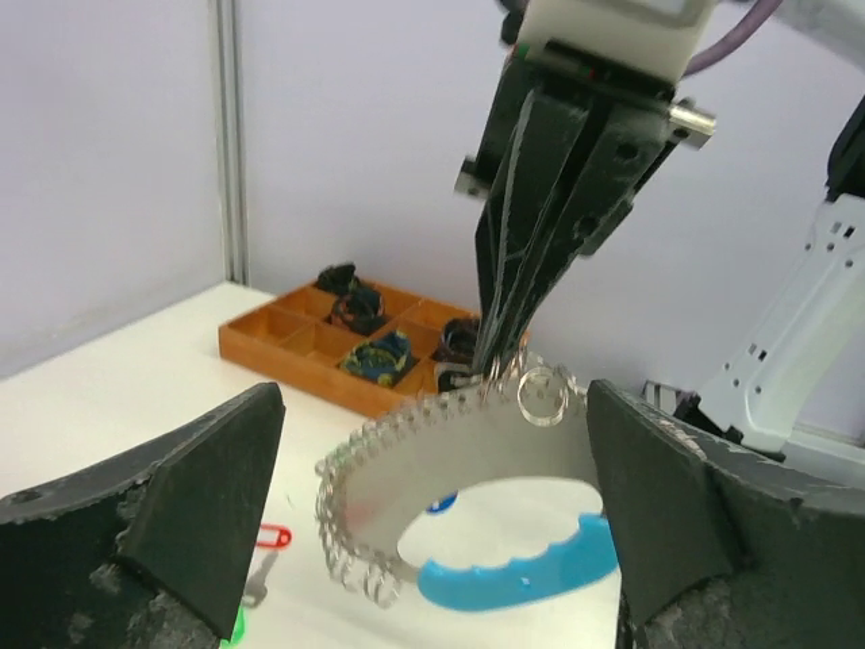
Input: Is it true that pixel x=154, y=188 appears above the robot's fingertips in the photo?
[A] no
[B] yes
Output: [B] yes
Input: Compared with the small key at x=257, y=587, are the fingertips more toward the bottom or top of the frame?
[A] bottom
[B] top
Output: [B] top
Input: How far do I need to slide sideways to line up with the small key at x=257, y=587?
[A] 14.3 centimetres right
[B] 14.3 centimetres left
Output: [B] 14.3 centimetres left
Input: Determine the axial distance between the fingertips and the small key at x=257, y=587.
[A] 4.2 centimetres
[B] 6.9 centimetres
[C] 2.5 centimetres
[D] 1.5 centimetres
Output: [C] 2.5 centimetres
